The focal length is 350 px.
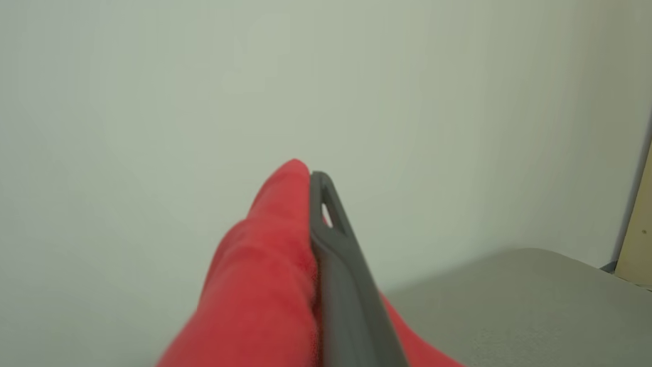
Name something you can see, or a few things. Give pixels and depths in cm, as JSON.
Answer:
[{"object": "seat", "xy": [557, 331], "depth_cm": 56.0}]

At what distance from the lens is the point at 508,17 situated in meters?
0.567

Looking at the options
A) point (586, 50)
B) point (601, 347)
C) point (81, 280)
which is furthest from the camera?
point (586, 50)

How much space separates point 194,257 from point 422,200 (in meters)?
0.391

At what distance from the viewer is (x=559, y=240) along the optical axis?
2.794 ft

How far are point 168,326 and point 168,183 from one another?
240mm

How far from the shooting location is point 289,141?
0.491 m

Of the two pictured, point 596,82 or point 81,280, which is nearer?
point 81,280

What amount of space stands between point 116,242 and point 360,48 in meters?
0.417

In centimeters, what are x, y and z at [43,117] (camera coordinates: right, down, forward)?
(-31.1, -7.2, 35.5)

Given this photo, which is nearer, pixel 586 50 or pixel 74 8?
pixel 74 8

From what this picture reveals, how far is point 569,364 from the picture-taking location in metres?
0.499

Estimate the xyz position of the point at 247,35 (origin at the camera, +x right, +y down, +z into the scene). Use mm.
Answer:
(-93, -178, 412)

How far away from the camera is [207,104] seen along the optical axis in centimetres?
42.5

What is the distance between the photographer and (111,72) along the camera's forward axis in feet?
1.203

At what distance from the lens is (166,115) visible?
1.343 ft

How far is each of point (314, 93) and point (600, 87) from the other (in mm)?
594

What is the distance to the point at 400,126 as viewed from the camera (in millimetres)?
560
